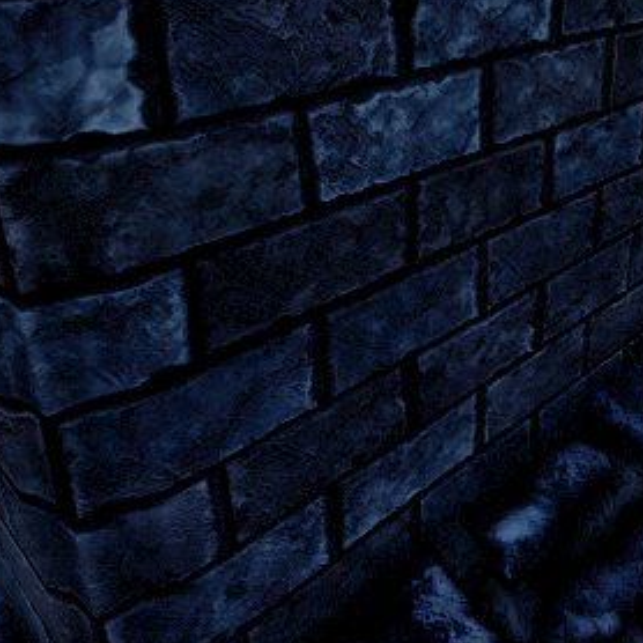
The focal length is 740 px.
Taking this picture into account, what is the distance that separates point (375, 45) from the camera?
1.15 m

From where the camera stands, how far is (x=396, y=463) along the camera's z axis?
1601mm

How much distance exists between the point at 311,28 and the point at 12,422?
2.34ft

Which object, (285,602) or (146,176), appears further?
(285,602)

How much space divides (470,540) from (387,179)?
3.11 feet

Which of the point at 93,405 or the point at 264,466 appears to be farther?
the point at 264,466

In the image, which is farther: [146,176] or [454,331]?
[454,331]

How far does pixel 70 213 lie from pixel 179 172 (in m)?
0.14

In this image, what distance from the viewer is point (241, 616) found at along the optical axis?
4.82 feet

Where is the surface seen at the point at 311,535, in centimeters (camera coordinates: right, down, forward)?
(-1, 39, 151)

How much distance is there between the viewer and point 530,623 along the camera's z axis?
5.56 ft

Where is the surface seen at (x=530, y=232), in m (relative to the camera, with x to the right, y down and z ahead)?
(0.47, -0.20, 1.61)

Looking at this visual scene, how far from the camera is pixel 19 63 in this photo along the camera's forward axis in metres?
0.89

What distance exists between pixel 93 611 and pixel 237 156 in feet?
2.43

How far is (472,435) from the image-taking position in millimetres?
1754

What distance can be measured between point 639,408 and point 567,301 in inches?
18.6

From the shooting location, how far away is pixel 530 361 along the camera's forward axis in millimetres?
1804

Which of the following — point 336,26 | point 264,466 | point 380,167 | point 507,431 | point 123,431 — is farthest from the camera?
point 507,431

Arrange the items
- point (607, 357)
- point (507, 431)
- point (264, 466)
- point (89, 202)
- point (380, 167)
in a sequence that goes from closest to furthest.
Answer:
point (89, 202), point (380, 167), point (264, 466), point (507, 431), point (607, 357)

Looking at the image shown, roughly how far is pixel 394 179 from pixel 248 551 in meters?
0.70

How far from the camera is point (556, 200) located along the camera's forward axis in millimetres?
1625

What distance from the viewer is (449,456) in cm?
172

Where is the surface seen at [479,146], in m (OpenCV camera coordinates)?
(0.31, -0.35, 1.39)
